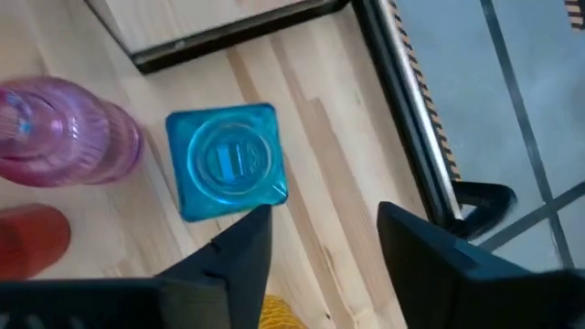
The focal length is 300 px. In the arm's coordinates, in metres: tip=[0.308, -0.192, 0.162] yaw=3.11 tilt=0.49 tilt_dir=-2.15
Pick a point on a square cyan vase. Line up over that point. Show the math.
Square cyan vase: at (224, 142)
Going straight down, the gripper lands at: (260, 193)
Gap right in the picture ≈ -0.036 m
Gap up in the picture ≈ 0.034 m
Picture right, in the arm's axes = (cos(yaw), sin(yaw)) = (cos(3.11), sin(3.11)) = (-1.000, 0.032)
Picture up, in the arm's axes = (-sin(yaw), cos(yaw)) = (-0.032, -1.000)
Move = gap right × picture right + gap up × picture up = -0.036 × (-1.000, 0.032) + 0.034 × (-0.032, -1.000) = (0.035, -0.035) m
Goal = tip + move = (0.308, -0.192) + (0.035, -0.035) = (0.343, -0.227) m
Distance to move = √(0.035² + (-0.035)²) = 0.049 m
Lined up before moving (within 0.02 m)? 0.049 ≥ 0.02, so no
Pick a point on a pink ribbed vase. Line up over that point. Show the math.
Pink ribbed vase: at (71, 142)
Going straight down, the gripper lands at: (260, 193)
Gap right in the picture ≈ -0.110 m
Gap up in the picture ≈ 0.032 m
Picture right, in the arm's axes = (cos(yaw), sin(yaw)) = (cos(3.11), sin(3.11)) = (-1.000, 0.032)
Picture up, in the arm's axes = (-sin(yaw), cos(yaw)) = (-0.032, -1.000)
Move = gap right × picture right + gap up × picture up = -0.110 × (-1.000, 0.032) + 0.032 × (-0.032, -1.000) = (0.109, -0.036) m
Goal = tip + move = (0.308, -0.192) + (0.109, -0.036) = (0.417, -0.228) m
Distance to move = √(0.109² + (-0.036)²) = 0.115 m
Lined up before moving (within 0.02 m)? 0.115 ≥ 0.02, so no
